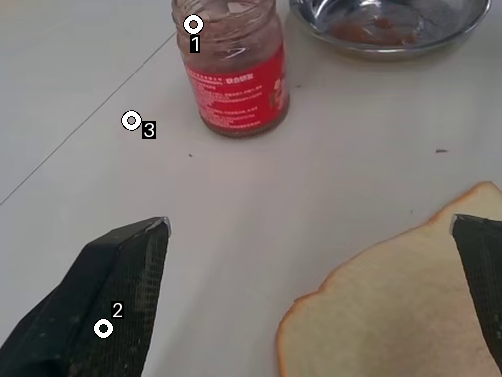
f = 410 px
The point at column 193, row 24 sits 20.5 cm from the camera.
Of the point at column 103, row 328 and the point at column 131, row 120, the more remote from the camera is the point at column 131, row 120.
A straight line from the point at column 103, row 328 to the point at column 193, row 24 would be 17.3 cm long.
